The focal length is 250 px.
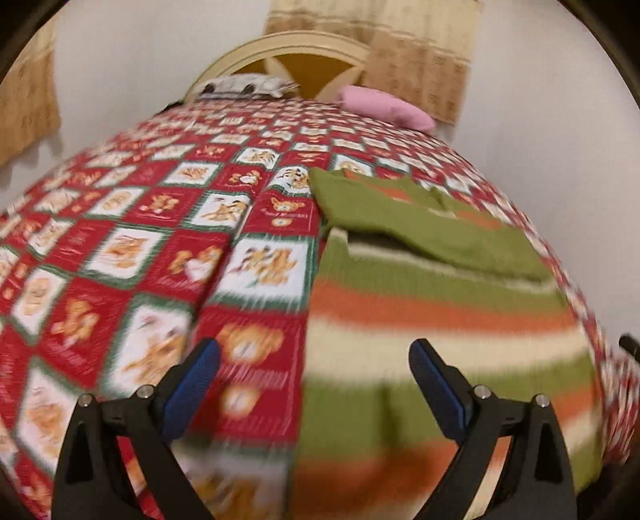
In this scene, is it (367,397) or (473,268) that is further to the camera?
(473,268)

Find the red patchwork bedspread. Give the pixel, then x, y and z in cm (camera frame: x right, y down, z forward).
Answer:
[132, 248], at (-19.4, -2.9, 21.2)

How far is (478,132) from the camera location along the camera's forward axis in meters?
1.462

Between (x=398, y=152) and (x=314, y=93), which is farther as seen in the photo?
(x=314, y=93)

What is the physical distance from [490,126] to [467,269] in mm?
2139

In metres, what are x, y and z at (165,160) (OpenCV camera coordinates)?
(-0.288, -0.225, 0.381)

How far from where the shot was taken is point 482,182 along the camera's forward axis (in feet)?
2.160

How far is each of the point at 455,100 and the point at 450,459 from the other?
210.4 cm

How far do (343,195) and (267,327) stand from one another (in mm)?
210

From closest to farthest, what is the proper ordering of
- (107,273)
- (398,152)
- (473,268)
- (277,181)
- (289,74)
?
(107,273)
(473,268)
(277,181)
(398,152)
(289,74)

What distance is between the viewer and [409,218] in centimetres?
31.8

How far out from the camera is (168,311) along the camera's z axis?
0.172 metres

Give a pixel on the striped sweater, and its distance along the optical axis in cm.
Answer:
(432, 320), 19.2 cm

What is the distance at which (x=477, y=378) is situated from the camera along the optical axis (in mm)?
155

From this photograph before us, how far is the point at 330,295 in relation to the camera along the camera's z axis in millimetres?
189

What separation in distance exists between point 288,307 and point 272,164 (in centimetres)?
31.1

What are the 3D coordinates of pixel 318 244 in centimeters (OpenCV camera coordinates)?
(0.5, -3.1, 24.9)

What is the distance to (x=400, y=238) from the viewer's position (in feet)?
0.814

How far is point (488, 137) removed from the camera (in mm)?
1460
